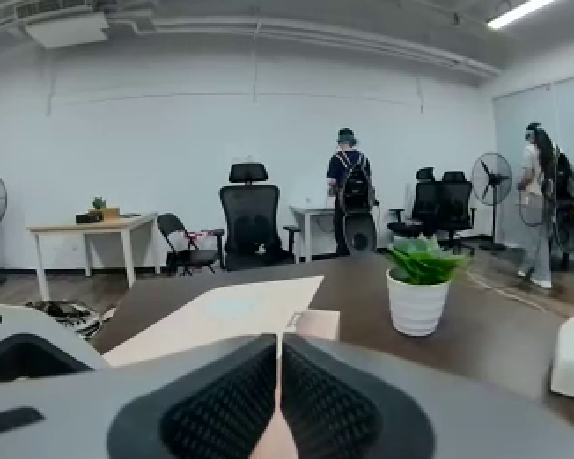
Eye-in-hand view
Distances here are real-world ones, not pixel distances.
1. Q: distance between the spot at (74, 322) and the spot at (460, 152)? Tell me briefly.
Estimated: 516 cm.
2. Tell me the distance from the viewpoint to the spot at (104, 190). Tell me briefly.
276 cm from the camera.
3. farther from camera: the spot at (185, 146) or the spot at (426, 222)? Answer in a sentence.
The spot at (426, 222) is further away.
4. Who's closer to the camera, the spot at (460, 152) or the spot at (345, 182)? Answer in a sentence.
The spot at (345, 182) is nearer the lens.
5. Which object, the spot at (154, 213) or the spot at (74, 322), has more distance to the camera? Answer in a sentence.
The more distant is the spot at (154, 213).
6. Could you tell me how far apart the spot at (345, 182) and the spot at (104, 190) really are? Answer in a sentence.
They're about 276 cm apart.
